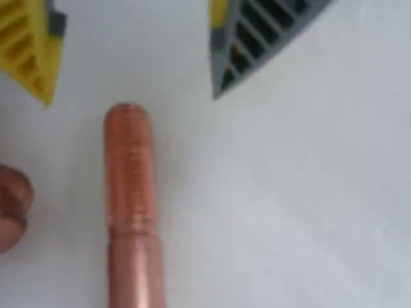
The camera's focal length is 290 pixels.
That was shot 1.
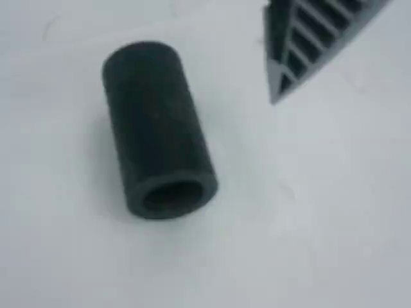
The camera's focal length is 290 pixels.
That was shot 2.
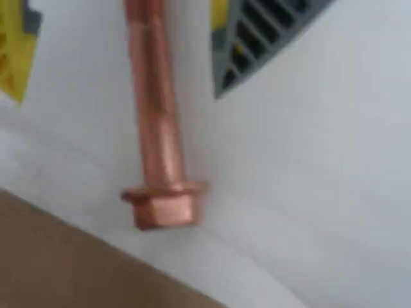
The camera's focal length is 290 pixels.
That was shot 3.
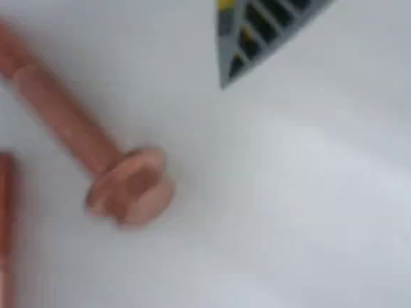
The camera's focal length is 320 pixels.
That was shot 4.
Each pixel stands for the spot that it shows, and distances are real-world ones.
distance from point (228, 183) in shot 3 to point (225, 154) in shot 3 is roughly 0.014 m
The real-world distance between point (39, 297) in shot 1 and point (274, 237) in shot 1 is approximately 0.132 m.
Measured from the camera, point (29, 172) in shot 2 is 0.142 m away.
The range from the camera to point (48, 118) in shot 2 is 0.141 m.
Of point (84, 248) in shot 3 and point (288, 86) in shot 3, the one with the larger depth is point (288, 86) in shot 3.
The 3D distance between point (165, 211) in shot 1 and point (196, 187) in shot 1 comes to 0.021 m.
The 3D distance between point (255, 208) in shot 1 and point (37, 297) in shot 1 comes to 0.128 m.
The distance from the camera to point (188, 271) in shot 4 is 0.164 m.
